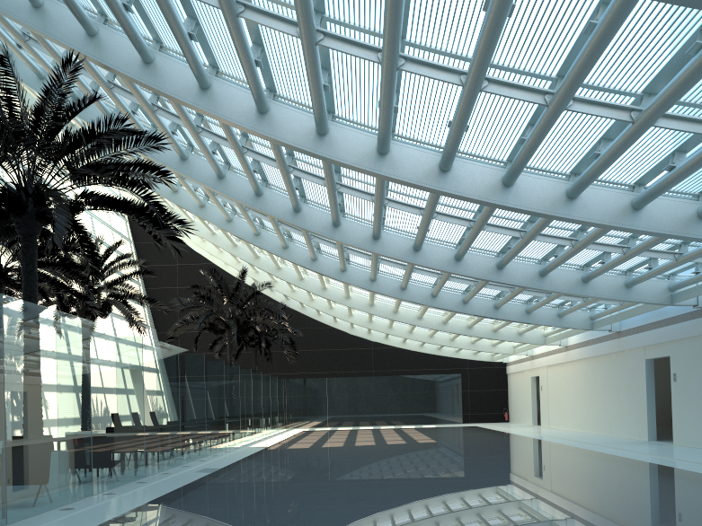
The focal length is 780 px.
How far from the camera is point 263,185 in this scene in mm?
18388

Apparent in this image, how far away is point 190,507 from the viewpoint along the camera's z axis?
32.7 ft

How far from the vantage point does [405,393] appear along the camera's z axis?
133 ft

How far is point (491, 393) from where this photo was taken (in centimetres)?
4184

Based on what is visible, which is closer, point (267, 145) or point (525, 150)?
point (525, 150)

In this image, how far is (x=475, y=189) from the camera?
1197 centimetres

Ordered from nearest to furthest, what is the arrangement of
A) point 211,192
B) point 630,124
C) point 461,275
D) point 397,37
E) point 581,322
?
point 397,37, point 630,124, point 461,275, point 211,192, point 581,322

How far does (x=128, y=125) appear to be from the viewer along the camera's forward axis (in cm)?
1172

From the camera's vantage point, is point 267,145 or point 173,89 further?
point 267,145

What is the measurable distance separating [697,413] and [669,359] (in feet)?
44.7

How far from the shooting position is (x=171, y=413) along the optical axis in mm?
16291

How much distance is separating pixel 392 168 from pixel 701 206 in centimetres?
454

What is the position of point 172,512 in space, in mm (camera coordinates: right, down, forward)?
(-2259, 3134, 9494)

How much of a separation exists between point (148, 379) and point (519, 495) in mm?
7627

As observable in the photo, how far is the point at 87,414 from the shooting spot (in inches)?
446

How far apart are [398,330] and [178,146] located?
20038mm

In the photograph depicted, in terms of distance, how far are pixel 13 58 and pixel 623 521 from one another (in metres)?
17.0

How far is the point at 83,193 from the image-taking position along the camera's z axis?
13.3m

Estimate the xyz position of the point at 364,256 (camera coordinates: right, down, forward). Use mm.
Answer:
(356, -156, 21215)

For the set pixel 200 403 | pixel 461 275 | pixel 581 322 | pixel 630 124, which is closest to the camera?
pixel 630 124

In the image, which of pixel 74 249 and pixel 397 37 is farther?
pixel 74 249

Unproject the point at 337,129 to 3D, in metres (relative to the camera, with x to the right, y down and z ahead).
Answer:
(-0.21, -1.96, 12.16)

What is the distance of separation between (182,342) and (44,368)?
3324 cm
